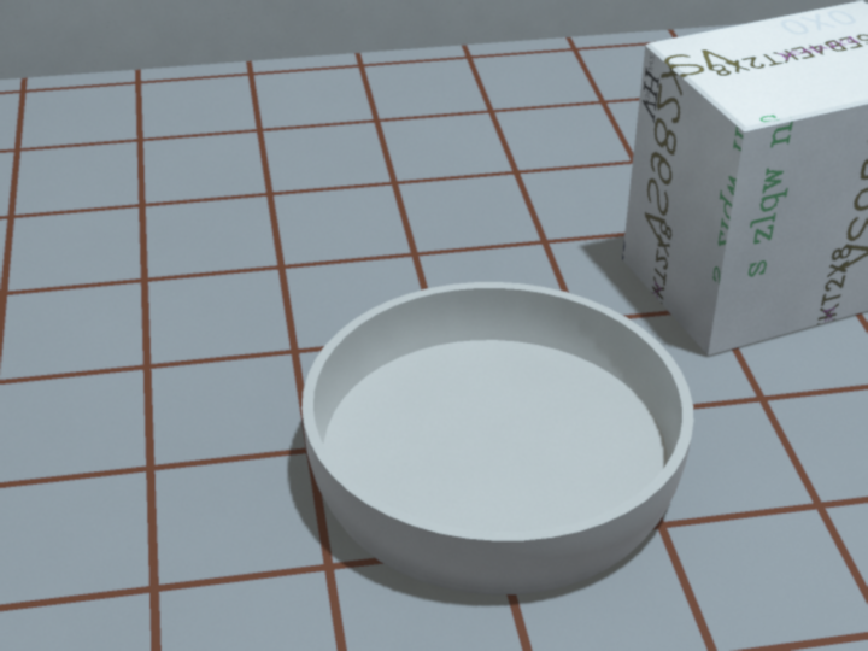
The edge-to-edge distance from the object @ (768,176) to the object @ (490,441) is 0.026 m.
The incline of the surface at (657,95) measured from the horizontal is 90°.
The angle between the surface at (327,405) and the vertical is 10°.
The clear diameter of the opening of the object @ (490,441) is 0.087 m.
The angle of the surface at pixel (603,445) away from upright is 90°.
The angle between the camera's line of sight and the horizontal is 38°.
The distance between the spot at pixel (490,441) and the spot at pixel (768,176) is 0.094 m.
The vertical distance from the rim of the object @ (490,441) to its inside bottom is 0.016 m.
